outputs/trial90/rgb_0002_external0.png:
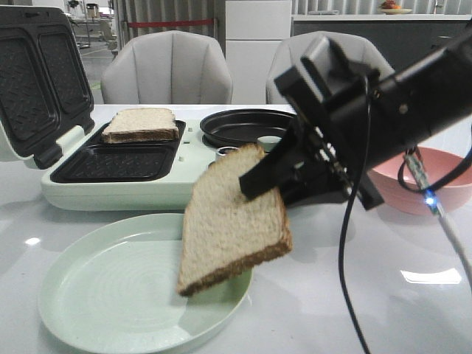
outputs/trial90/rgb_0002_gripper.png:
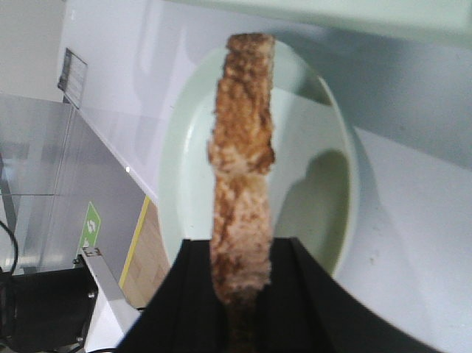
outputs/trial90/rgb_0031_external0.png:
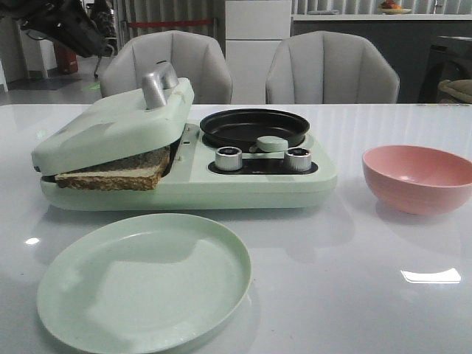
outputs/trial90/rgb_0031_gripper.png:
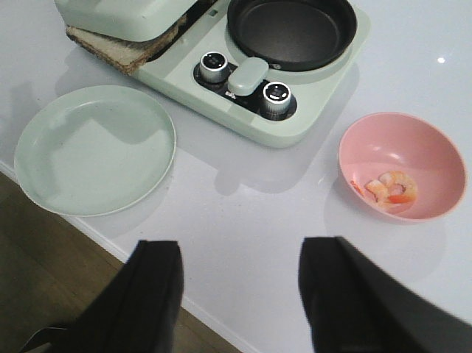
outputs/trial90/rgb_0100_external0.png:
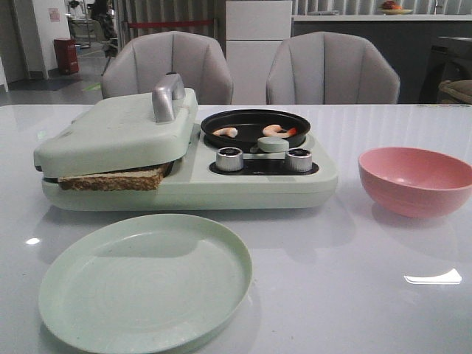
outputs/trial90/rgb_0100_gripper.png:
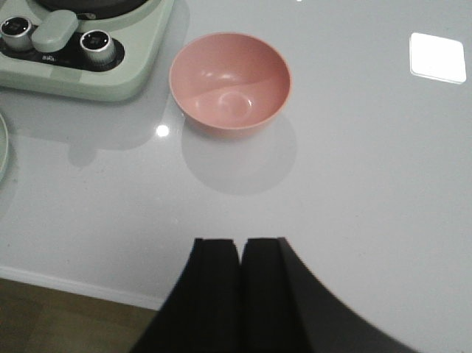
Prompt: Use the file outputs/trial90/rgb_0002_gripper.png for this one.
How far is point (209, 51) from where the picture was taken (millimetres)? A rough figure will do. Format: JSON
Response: {"estimate_mm": 296}

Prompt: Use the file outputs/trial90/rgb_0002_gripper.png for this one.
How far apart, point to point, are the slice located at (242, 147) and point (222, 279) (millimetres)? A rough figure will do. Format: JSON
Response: {"estimate_mm": 33}

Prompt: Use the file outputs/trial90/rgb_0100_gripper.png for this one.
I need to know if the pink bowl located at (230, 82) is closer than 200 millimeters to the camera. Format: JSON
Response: {"estimate": false}

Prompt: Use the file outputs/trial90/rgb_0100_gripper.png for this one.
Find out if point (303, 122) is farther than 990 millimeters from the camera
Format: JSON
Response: {"estimate": false}

